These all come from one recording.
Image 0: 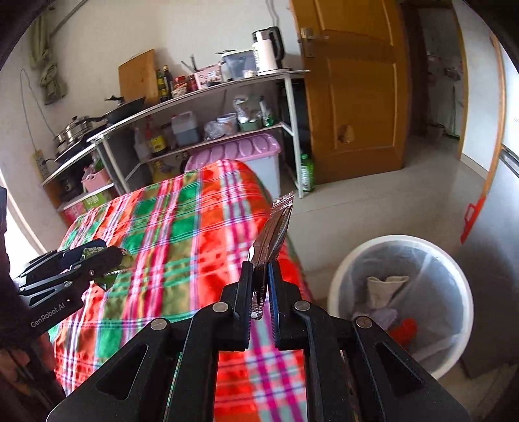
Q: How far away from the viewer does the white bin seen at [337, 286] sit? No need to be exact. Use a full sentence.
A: Relative to the camera, the white bin seen at [337, 286] sits at a depth of 0.24 metres.
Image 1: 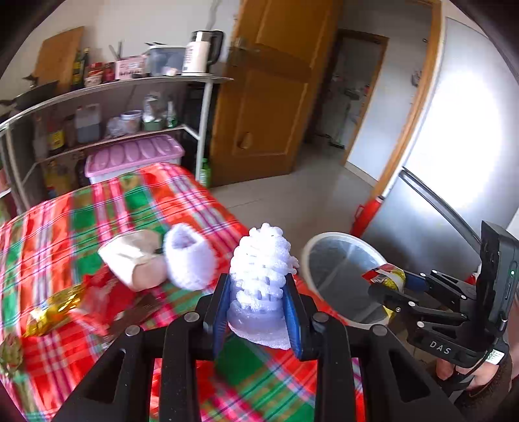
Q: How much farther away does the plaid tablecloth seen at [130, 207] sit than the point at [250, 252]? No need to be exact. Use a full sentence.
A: Behind the point at [250, 252], at a greater camera distance, sits the plaid tablecloth seen at [130, 207], by 0.18 metres.
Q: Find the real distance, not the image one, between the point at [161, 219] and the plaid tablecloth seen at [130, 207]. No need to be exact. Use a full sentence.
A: Going straight from the point at [161, 219] to the plaid tablecloth seen at [130, 207] covers 0.07 metres.
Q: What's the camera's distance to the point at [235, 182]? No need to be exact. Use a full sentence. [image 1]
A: The range from the camera to the point at [235, 182] is 1.41 metres.
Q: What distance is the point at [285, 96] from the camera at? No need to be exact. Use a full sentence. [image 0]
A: In camera coordinates, the point at [285, 96] has a depth of 1.08 metres.
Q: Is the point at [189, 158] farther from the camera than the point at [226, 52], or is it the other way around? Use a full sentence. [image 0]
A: Between the point at [189, 158] and the point at [226, 52], the object deeper in the scene is the point at [189, 158].
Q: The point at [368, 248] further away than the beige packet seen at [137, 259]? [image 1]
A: Yes.
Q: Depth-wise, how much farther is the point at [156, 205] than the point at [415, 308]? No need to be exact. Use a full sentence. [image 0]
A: From the viewpoint, the point at [156, 205] is farther than the point at [415, 308] by approximately 0.14 metres.
